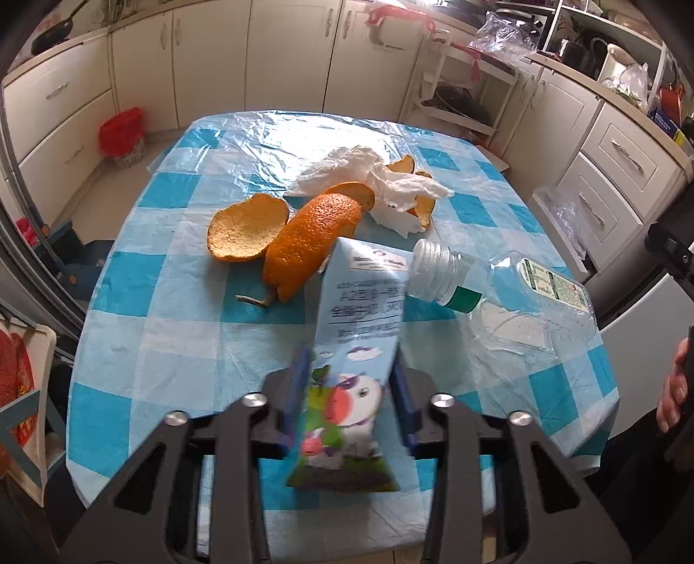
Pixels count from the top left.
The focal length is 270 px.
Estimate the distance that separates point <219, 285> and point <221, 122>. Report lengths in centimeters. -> 28.8 centimetres.
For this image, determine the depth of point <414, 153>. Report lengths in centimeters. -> 33.9 centimetres.
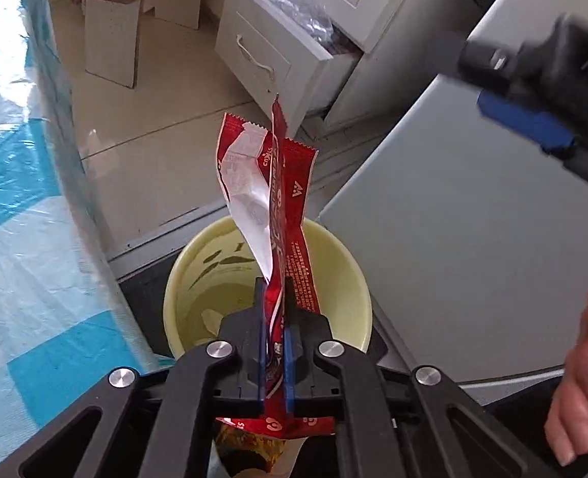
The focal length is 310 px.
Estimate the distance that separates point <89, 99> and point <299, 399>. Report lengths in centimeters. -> 80.5 centimetres.
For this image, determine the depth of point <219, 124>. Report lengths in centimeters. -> 68.0 centimetres.
